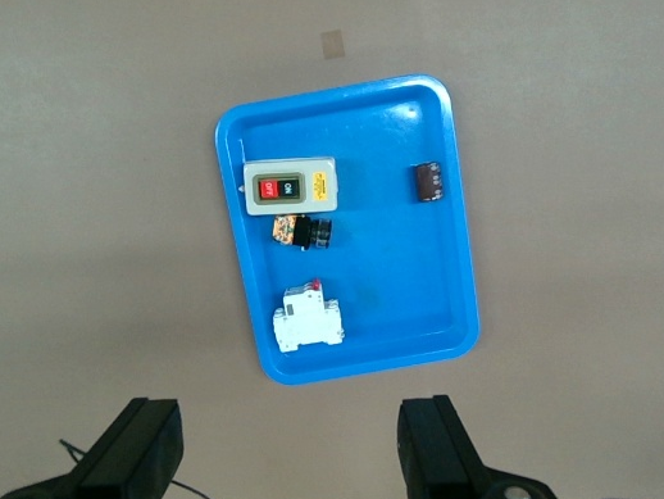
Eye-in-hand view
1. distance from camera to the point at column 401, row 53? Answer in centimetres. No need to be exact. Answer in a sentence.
The point at column 401, row 53 appears at a camera distance of 56 cm.
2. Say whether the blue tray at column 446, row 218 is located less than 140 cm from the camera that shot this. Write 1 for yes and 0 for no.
1
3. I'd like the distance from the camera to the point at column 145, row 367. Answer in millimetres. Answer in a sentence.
In camera coordinates, the point at column 145, row 367 has a depth of 627 mm.
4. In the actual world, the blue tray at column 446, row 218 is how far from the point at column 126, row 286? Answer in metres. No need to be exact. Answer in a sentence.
distance from the blue tray at column 446, row 218 to the point at column 126, row 286 is roughly 0.40 m
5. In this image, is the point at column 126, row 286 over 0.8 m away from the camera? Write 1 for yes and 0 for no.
0
